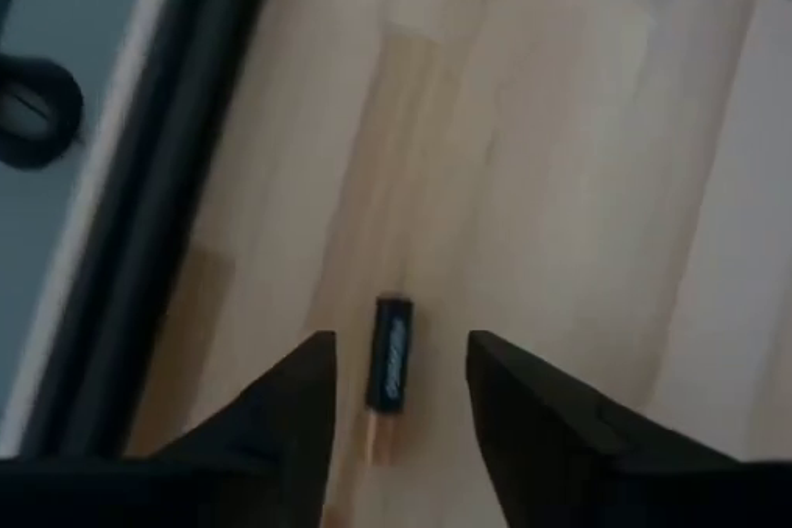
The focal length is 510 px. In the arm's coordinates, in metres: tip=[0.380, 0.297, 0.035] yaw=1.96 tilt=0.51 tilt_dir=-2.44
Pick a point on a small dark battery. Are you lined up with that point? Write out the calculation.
Small dark battery: at (395, 307)
Where the gripper would land: (403, 351)
Gap right in the picture ≈ -0.002 m
Gap up in the picture ≈ 0.012 m
Picture right, in the arm's axes = (cos(yaw), sin(yaw)) = (cos(1.96), sin(1.96)) = (-0.379, 0.925)
Picture up, in the arm's axes = (-sin(yaw), cos(yaw)) = (-0.925, -0.379)
Move = gap right × picture right + gap up × picture up = -0.002 × (-0.379, 0.925) + 0.012 × (-0.925, -0.379) = (-0.010, -0.006) m
Goal = tip + move = (0.380, 0.297) + (-0.010, -0.006) = (0.370, 0.291) m
Distance to move = √((-0.010)² + (-0.006)²) = 0.012 m
Lined up (within 0.02 m)? 0.012 < 0.02, so yes
